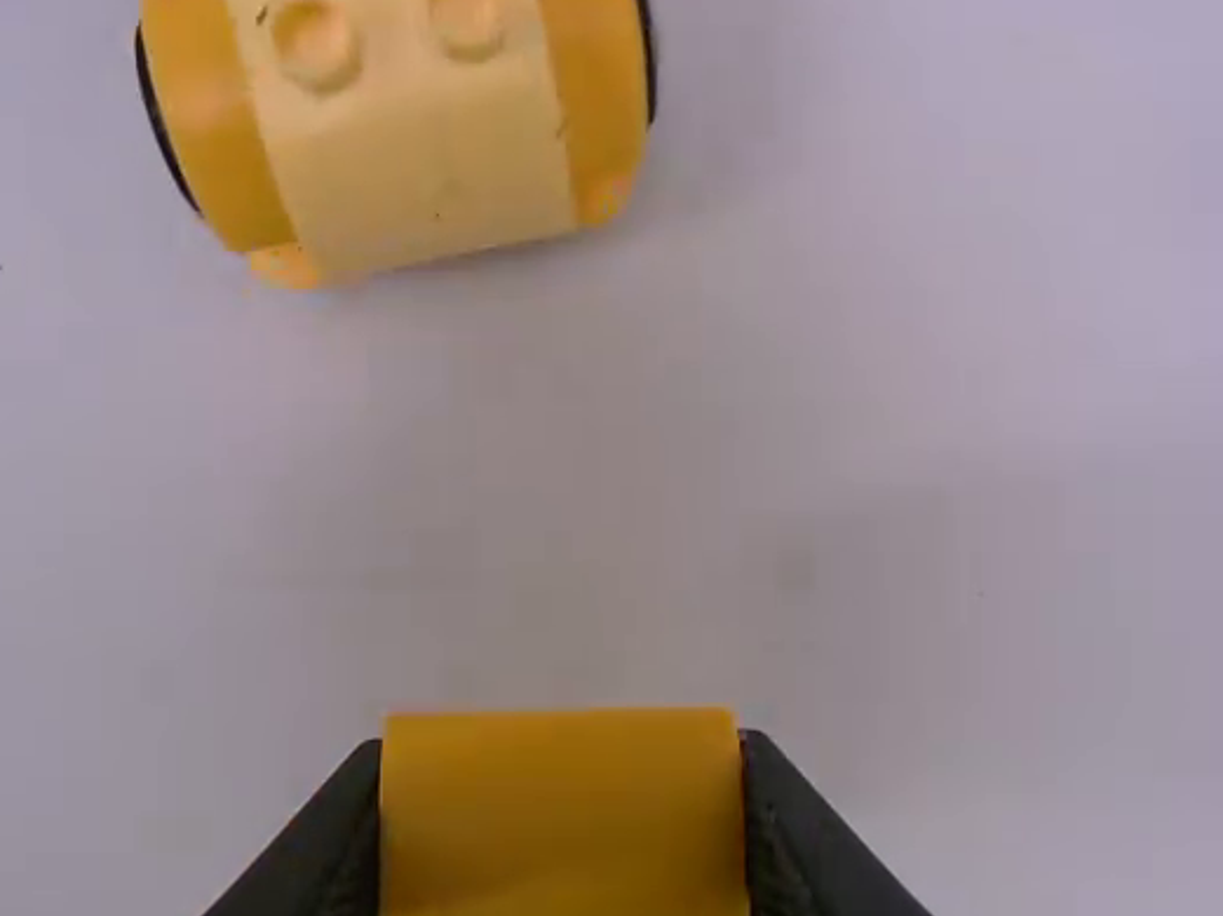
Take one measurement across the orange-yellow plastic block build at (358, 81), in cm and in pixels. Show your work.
Physical span ~ 5.4 cm
Edges: (153, 81), (644, 81)
Apparent span = 644 - 153 = 491 px
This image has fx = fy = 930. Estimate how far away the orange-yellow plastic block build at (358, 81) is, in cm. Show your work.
Depth = focal length * physical span / apparent span = 930 * 5.4 / 491 = 10.2 cm
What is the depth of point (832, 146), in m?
0.137
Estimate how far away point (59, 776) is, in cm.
14.9
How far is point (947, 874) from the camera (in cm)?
16.6
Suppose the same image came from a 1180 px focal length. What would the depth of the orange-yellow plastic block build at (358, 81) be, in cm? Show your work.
Depth = focal length * physical span / apparent span = 1180 * 5.4 / 491 = 13.0 cm
